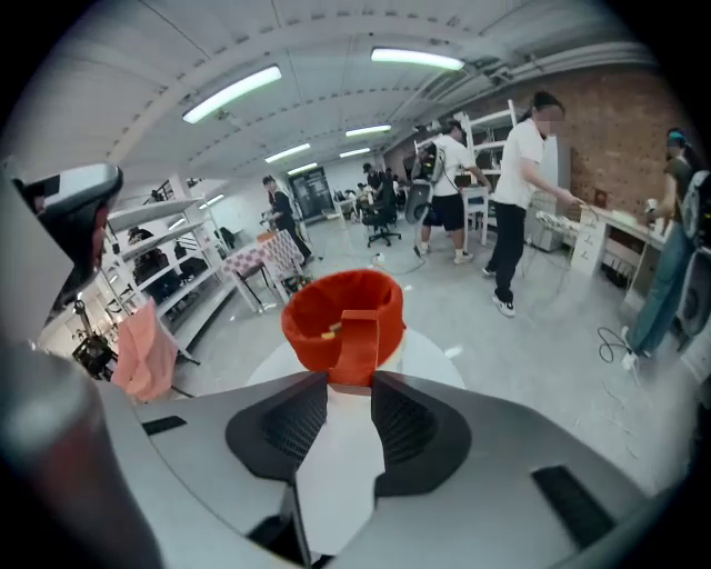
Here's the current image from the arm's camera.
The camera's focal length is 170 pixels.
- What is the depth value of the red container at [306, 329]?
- About 0.30 m
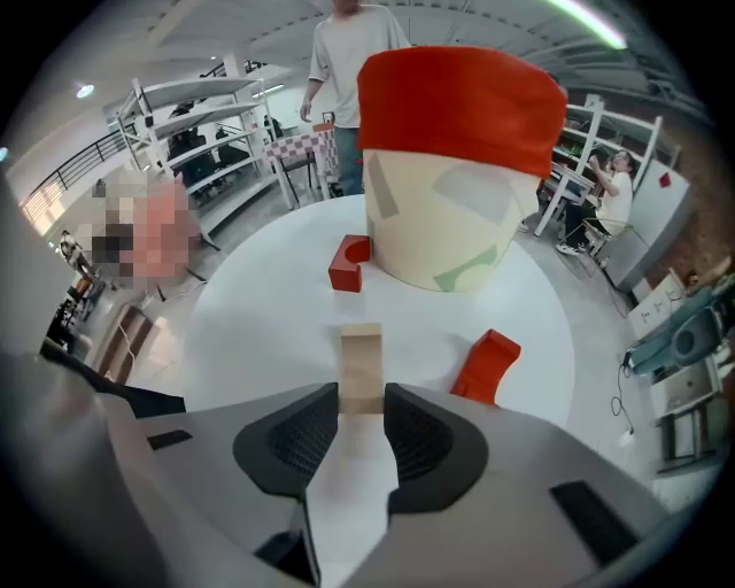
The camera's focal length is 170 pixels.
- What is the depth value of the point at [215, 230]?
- About 1.72 m
